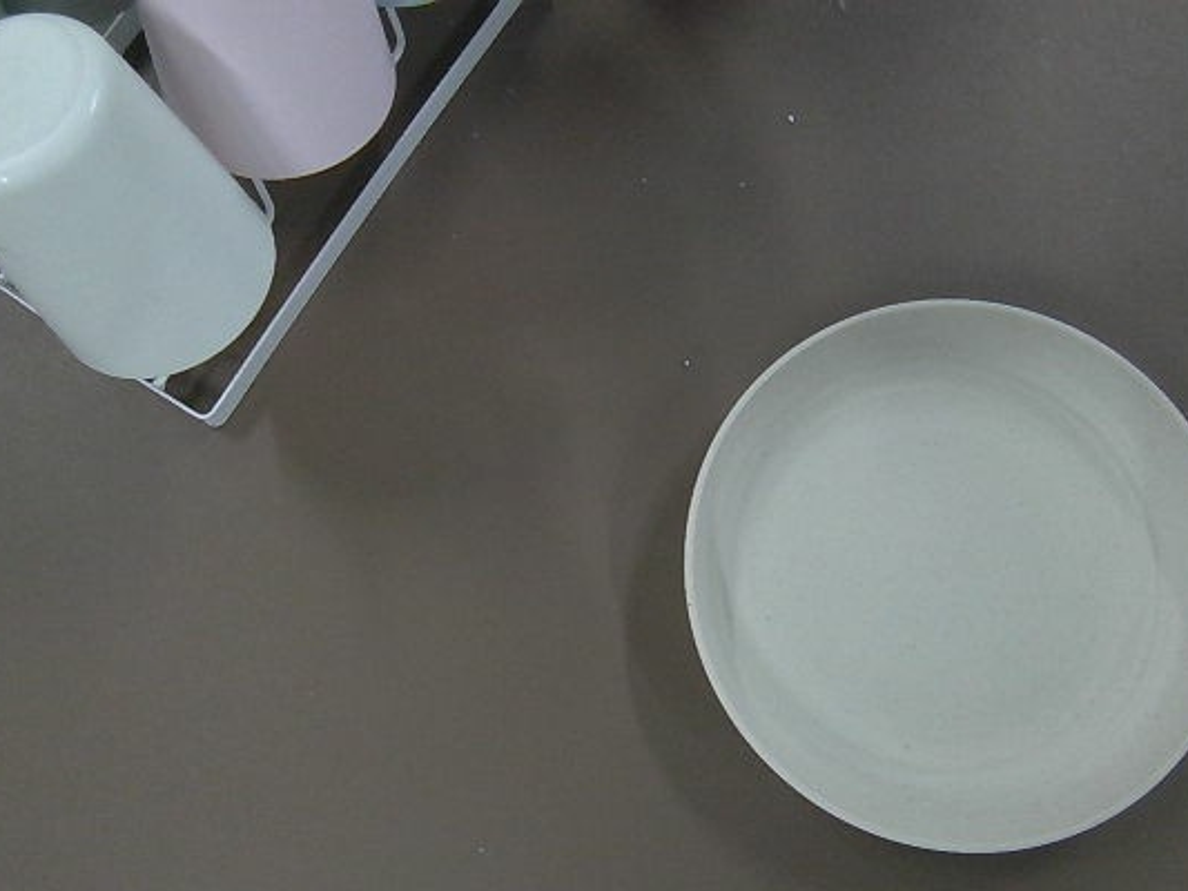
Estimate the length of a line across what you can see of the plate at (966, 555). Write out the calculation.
Real span ≈ 19.9 cm
Edges: (962, 301), (962, 852)
Span in the image = 852 - 301 = 551 px
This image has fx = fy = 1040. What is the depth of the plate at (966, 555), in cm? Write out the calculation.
Depth = focal length × real span / span in the image = 1040 × 19.9 / 551 = 37.6 cm
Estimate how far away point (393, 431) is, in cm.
40.7
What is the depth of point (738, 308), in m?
0.410
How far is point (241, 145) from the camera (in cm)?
31.8
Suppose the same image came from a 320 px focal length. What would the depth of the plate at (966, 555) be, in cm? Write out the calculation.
Depth = focal length × real span / span in the image = 320 × 19.9 / 551 = 11.6 cm
